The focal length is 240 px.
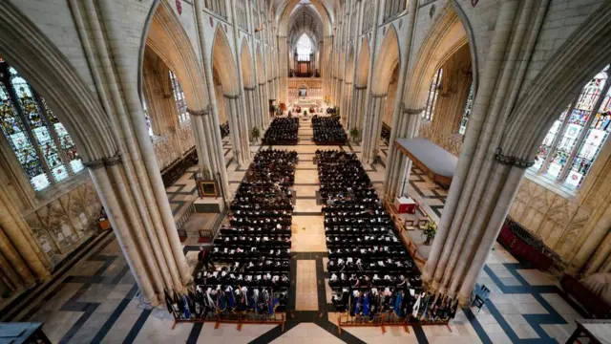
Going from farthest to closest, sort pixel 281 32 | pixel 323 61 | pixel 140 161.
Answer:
pixel 323 61 → pixel 281 32 → pixel 140 161

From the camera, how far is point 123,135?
691 cm

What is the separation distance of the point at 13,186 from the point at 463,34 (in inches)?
767

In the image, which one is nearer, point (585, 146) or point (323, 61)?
point (585, 146)

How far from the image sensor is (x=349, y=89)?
3150 cm

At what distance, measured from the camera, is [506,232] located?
39.7ft

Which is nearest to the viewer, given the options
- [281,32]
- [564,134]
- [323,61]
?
[564,134]

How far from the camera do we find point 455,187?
26.2 ft

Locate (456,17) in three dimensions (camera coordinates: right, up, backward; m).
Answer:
(6.00, 6.12, -9.67)

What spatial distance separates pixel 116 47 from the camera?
6.38 metres

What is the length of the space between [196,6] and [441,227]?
48.5ft

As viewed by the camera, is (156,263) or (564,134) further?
(564,134)

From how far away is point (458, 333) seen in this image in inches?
323

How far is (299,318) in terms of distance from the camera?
8.73 m

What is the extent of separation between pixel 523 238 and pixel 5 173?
22.4 meters

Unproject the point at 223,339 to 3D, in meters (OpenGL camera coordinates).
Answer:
(-2.71, -5.55, -8.08)

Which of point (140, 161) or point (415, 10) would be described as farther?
point (415, 10)

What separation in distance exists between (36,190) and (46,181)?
0.69 meters

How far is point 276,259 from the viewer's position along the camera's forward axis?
10.5m

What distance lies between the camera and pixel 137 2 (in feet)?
24.5

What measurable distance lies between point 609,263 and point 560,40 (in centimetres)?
909

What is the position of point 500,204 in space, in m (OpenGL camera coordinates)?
(5.55, -0.91, -6.93)

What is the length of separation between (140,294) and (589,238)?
17354 mm
